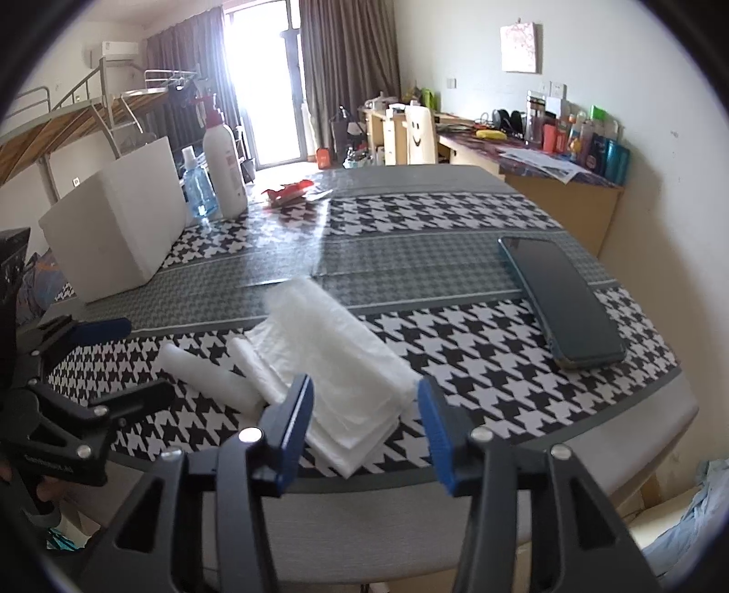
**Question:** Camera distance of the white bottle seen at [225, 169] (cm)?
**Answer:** 31.9 cm

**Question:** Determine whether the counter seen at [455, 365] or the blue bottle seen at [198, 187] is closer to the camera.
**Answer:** the counter

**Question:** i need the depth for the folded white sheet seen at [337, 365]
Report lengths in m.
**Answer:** 0.154 m

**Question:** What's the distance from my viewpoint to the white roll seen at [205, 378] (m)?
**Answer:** 0.151 m

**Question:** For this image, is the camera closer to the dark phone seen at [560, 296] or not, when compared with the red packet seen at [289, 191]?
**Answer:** yep

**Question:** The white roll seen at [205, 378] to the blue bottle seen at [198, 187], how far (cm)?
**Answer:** 37.2 cm

